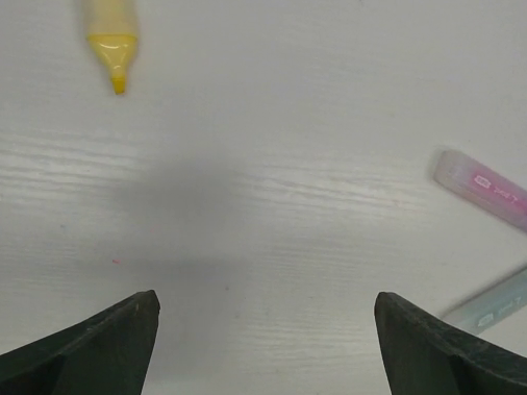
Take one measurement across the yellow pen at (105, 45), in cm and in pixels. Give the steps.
Actual span ≈ 2.2 cm
Opposite edges: (89, 47), (137, 44)
Apparent span = √((137 - 89)² + (47 - 44)²) = 48 px
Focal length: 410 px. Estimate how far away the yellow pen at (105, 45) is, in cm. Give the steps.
Distance from the camera = focal length · actual span / apparent span = 410 · 2.2 / 48 = 18.8 cm
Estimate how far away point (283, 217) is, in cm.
23.8
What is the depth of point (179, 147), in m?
0.22
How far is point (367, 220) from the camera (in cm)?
25.4
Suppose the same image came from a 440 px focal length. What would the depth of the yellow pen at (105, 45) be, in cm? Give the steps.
Distance from the camera = focal length · actual span / apparent span = 440 · 2.2 / 48 = 20.2 cm
